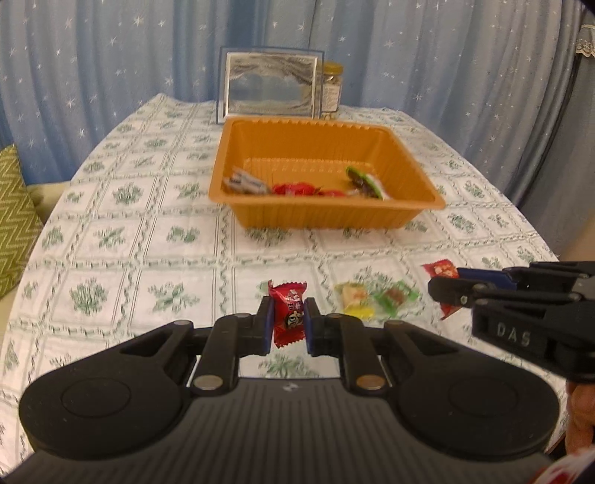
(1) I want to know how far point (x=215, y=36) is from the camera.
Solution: 0.591 m.
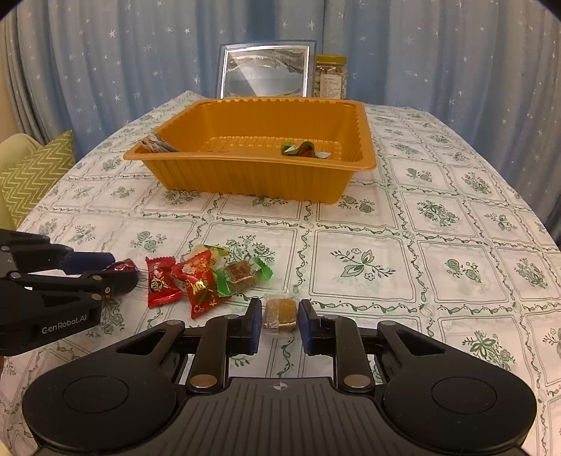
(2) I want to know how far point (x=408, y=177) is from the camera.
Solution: 0.309 m.
